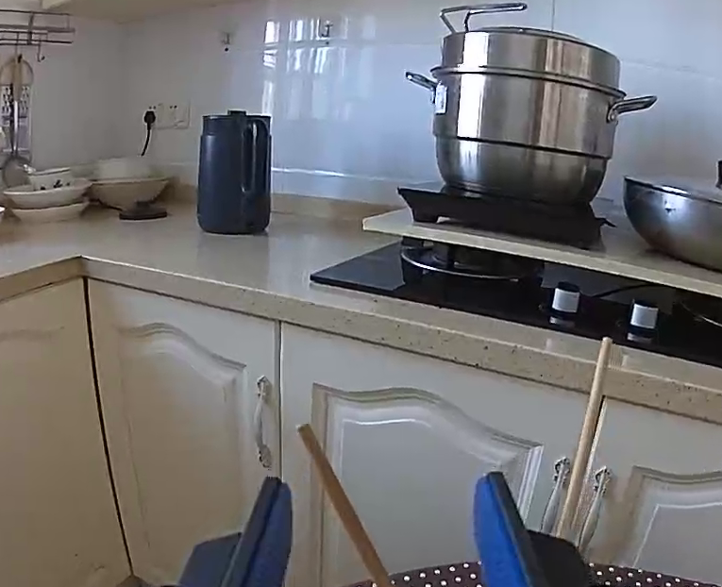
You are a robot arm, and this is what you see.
Find which of pixel [496, 467] and pixel [350, 28] lies farther from the camera.
Answer:
Pixel [350, 28]
What's the distance from my viewpoint to pixel [638, 70]?
Answer:
94.8cm
Work out how far pixel [496, 467] is from pixel [623, 87].
Answer:
75.6cm
